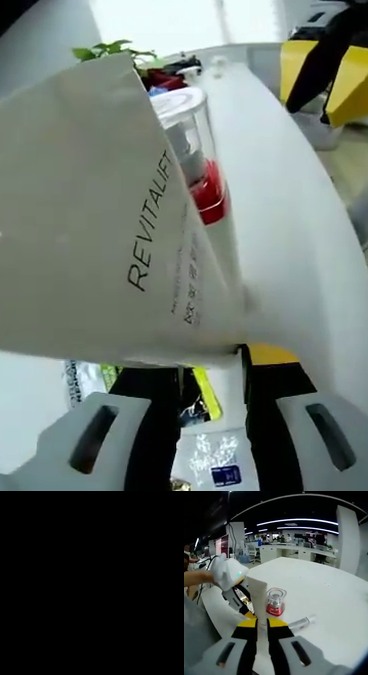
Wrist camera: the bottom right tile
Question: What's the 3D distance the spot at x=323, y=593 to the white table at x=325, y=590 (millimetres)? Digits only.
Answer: 45

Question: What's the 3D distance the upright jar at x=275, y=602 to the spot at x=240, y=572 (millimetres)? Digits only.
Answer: 96

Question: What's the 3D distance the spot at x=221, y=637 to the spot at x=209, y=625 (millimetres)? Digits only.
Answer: 99

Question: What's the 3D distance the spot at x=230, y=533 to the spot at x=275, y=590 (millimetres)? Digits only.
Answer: 4793

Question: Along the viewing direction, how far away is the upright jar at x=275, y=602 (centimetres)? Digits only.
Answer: 16.3

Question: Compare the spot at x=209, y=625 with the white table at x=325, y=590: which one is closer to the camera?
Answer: spot at x=209, y=625

